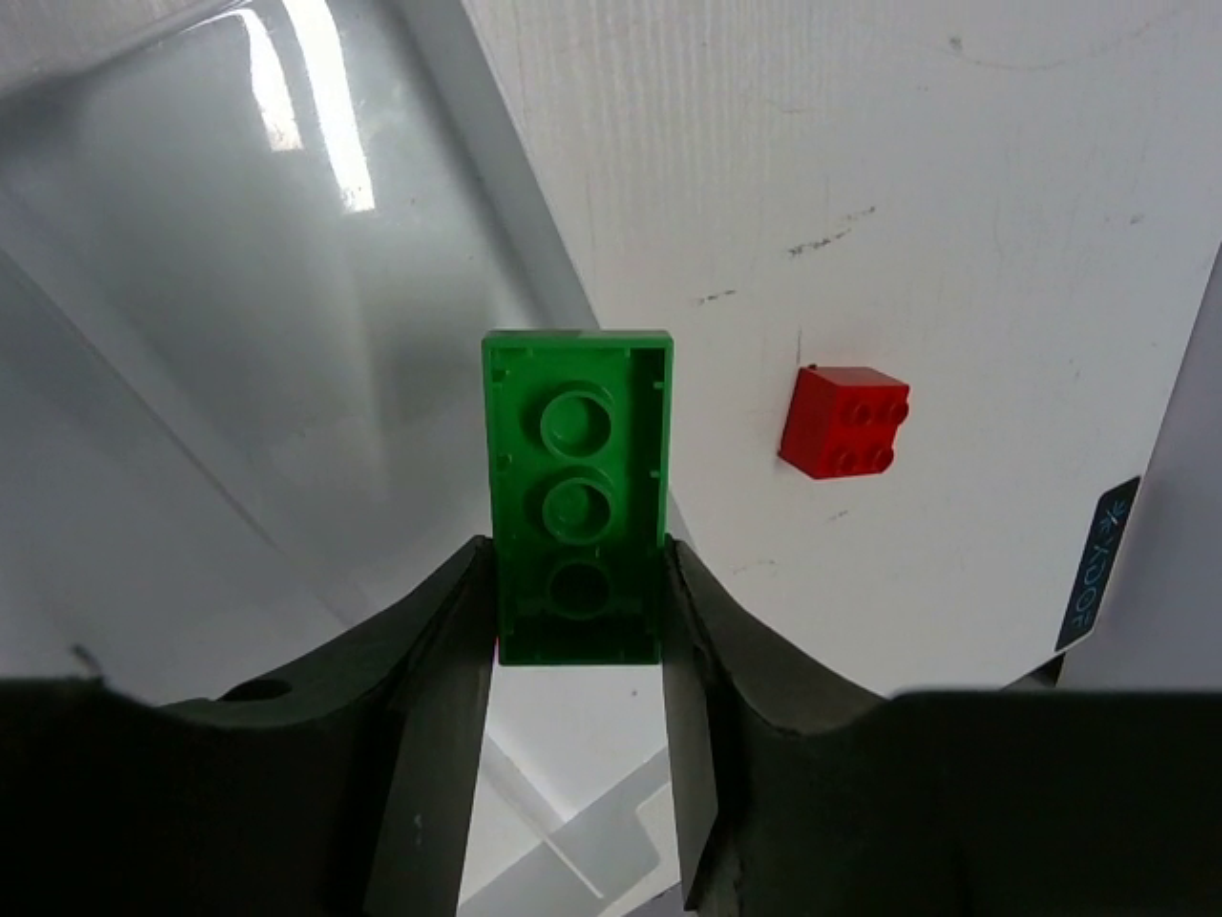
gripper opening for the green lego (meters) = 0.031
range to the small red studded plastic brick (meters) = 0.230
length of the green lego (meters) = 0.062
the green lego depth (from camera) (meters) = 0.129
